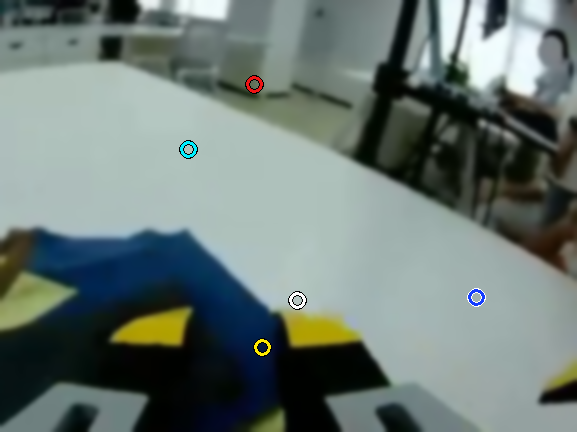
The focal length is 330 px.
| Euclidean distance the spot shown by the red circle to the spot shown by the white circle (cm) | 401.1 |
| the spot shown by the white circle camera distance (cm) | 22.8 |
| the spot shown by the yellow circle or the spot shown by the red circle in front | spot shown by the yellow circle |
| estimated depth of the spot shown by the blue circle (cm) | 27.2 |
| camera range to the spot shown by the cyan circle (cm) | 39.0 |
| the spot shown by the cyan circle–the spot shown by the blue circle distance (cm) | 36.4 |
